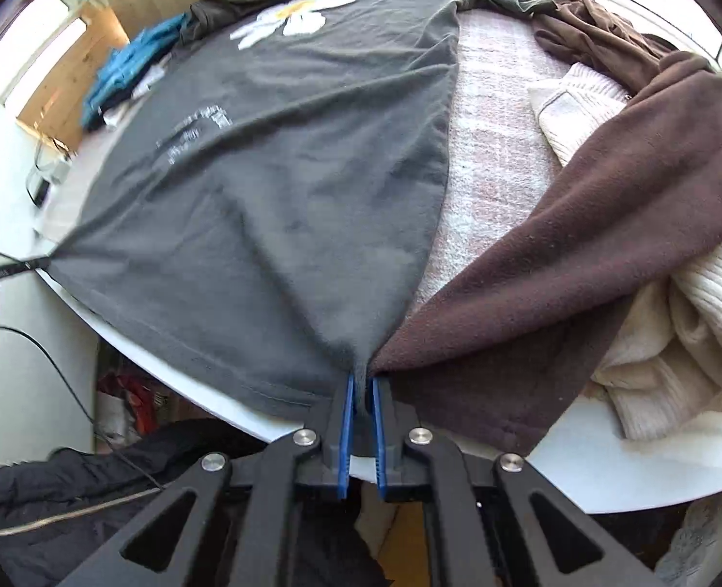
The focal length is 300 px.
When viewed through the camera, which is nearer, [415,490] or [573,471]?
[415,490]

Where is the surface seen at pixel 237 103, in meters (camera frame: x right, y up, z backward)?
(-0.113, 0.174, -0.214)

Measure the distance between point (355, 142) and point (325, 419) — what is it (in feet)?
0.519

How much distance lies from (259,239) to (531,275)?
0.140 m

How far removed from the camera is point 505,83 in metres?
0.164

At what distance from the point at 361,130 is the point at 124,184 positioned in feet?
0.904

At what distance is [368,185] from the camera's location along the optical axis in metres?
0.158

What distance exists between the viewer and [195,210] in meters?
0.187

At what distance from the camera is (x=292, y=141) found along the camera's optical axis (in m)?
0.183

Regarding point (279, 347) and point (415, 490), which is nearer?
point (415, 490)

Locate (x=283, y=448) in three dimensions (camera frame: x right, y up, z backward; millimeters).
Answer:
(-20, -41, -69)

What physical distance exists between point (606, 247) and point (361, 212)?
4.71 inches

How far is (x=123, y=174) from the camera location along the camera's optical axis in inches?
9.82

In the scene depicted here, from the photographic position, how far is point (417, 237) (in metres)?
0.144

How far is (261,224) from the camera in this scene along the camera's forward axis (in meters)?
0.165

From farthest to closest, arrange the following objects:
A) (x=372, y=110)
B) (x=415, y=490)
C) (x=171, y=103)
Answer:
(x=171, y=103) > (x=372, y=110) > (x=415, y=490)

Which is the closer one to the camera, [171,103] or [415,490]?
[415,490]

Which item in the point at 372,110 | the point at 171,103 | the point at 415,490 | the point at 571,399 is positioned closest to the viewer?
the point at 415,490

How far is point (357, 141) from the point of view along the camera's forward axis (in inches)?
6.69

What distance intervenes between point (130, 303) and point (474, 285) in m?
0.242

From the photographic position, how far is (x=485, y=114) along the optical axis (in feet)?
0.524

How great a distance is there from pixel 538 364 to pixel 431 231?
8.2cm

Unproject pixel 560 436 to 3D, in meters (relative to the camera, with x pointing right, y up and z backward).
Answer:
(0.097, -0.069, -0.109)
